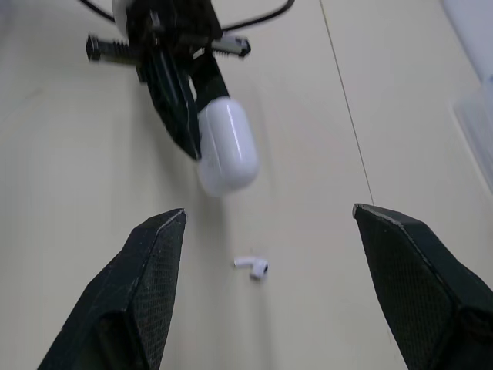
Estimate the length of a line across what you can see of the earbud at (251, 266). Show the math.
Actual size ≈ 2.8 cm
Opposite edges: (234, 263), (266, 270)
Apparent size = √((266 - 234)² + (270 - 263)²) = 33 px
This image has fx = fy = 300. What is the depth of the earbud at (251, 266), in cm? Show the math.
Depth = focal length × actual size / apparent size = 300 × 2.8 / 33 = 25.5 cm
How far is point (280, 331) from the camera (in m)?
0.237
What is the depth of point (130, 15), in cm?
18.2
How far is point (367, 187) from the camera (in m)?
0.349
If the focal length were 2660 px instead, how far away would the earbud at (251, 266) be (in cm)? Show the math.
Depth = focal length × actual size / apparent size = 2660 × 2.8 / 33 = 225.7 cm
